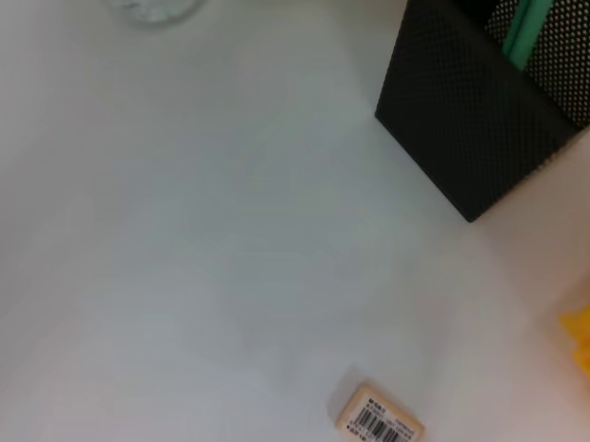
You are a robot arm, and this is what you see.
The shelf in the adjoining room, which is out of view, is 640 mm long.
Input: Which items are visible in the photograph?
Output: Black mesh container, green object, small barcoded block, yellow object, clear or whitish object, pale surface
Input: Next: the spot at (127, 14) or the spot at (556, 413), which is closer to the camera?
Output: spot at (556, 413)
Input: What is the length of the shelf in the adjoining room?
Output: 640 mm
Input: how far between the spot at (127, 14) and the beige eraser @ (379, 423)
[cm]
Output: 22.9
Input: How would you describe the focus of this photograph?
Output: The image is rather soft, with the objects near the upper left and right edges appearing blurred.
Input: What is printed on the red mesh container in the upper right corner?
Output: The mesh container in the upper right corner is black rather than red, and no printing is visible on it.
